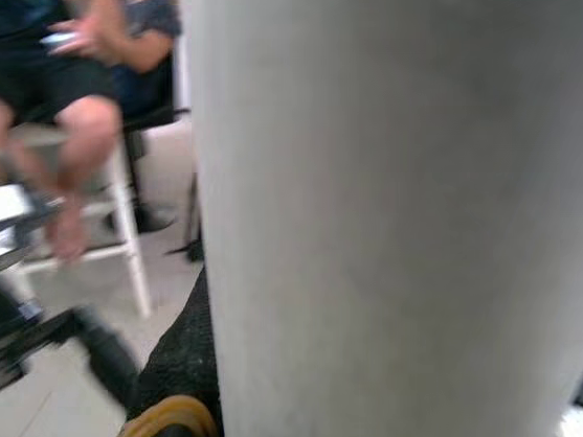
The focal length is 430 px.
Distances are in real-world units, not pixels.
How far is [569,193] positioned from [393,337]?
0.091ft

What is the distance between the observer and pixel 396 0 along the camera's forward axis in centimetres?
4.5

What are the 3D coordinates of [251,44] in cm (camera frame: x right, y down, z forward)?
(-0.5, -2.1, 5.1)

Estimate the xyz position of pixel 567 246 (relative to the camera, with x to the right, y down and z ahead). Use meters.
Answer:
(0.034, 0.003, 0.052)

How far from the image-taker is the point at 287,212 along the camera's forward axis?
2.11 inches

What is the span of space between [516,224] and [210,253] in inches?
1.68

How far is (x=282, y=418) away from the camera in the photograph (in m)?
0.065

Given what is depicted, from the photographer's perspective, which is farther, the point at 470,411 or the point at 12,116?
the point at 12,116

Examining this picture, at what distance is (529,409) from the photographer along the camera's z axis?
6.3 centimetres

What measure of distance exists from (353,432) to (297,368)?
14mm

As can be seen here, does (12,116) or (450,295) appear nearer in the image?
(450,295)

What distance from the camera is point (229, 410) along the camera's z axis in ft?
0.223

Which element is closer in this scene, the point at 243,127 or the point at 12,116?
the point at 243,127

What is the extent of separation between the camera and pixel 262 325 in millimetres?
60

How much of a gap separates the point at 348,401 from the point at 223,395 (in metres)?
0.021

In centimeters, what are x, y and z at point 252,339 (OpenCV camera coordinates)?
(-0.6, 1.8, 6.2)

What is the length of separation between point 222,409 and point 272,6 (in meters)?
0.060

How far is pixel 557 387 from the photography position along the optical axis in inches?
2.50

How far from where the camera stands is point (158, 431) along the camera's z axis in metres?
0.062

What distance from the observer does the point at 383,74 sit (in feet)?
0.155

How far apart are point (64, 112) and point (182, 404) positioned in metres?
1.137
